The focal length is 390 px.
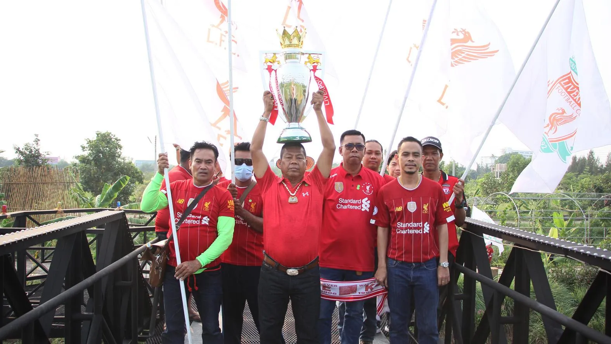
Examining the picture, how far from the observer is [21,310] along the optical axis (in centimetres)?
212

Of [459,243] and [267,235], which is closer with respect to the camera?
[267,235]

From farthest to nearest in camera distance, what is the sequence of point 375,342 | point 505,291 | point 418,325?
point 375,342 > point 418,325 > point 505,291

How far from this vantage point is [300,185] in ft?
9.75

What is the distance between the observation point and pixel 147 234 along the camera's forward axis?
1277 centimetres

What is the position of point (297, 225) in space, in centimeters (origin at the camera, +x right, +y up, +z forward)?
(-6, -39, 281)

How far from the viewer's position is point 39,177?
14.5m

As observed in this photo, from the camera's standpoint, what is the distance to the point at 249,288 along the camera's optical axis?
3.38 meters

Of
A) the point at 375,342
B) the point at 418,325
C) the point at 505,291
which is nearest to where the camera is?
the point at 505,291

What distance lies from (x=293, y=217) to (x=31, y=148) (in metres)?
24.1

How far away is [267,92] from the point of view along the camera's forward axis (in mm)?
3143

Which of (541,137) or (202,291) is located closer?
(202,291)

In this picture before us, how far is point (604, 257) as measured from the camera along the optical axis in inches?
72.1

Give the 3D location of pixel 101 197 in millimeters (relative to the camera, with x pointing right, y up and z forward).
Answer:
(-6567, -826, 12492)

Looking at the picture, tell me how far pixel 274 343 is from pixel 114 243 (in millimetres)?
1652

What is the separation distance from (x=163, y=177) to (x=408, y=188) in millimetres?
2060

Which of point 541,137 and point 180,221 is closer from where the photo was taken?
point 180,221

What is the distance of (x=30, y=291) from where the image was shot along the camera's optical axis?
5961mm

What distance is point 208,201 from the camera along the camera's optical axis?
3.15 m

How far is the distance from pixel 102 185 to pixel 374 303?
21242 mm

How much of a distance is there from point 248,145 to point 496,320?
8.14ft

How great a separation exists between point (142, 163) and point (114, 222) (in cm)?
8053

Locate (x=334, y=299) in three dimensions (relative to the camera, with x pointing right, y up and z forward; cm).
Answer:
(24, -105, 320)
